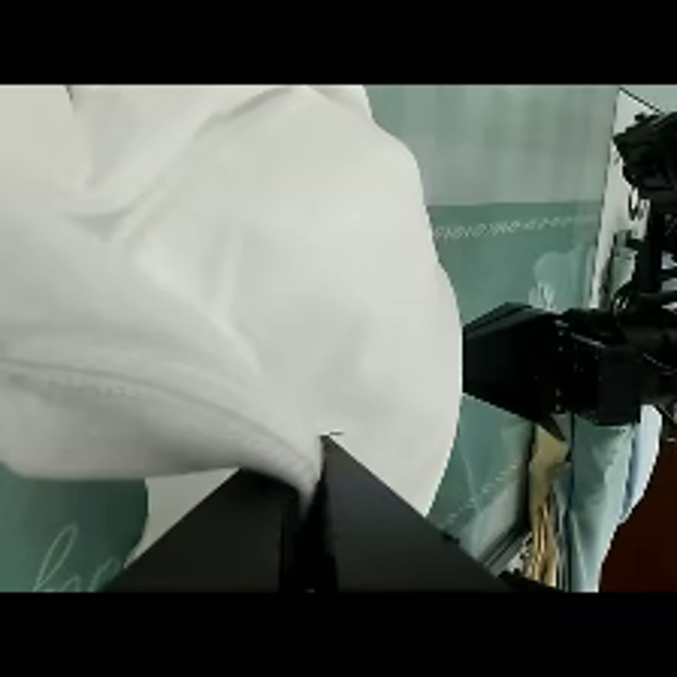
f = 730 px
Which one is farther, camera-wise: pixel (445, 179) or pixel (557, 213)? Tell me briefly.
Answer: Ranking pixel (445, 179) and pixel (557, 213) by depth, the farther comes out as pixel (557, 213).
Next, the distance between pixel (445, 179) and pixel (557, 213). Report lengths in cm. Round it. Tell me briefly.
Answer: Taking depth into account, pixel (445, 179) and pixel (557, 213) are 23cm apart.
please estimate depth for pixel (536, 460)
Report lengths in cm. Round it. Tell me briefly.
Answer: In this image, the depth of pixel (536, 460) is roughly 70cm.
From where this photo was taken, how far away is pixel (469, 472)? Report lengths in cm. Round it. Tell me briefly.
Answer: Pixel (469, 472) sits 58cm from the camera.
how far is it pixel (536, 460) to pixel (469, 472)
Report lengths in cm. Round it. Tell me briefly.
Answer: Measured point to point, pixel (536, 460) and pixel (469, 472) are 15cm apart.
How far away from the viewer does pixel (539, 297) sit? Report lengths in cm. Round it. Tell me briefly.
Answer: The depth of pixel (539, 297) is 64cm.
